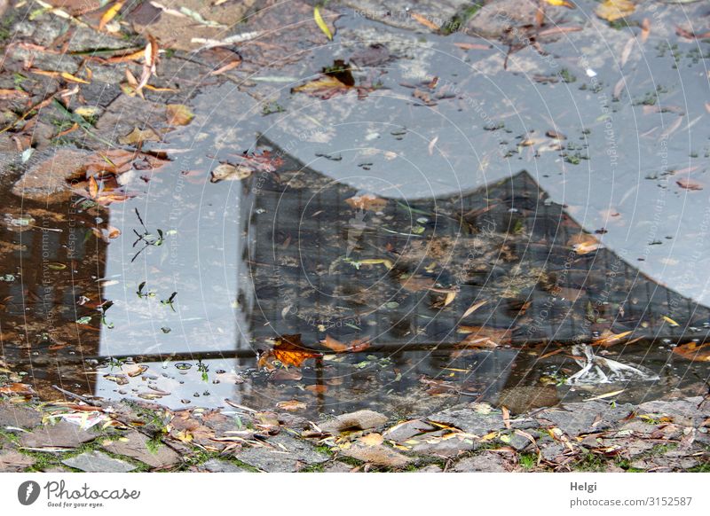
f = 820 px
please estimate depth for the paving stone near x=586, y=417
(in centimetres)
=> 114.4
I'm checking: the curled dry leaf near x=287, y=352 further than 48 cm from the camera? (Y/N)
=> Y
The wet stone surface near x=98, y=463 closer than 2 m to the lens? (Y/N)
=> Y
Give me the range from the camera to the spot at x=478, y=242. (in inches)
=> 38.6
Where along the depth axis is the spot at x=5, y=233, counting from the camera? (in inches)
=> 37.9
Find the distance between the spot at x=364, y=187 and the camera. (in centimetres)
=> 94.9
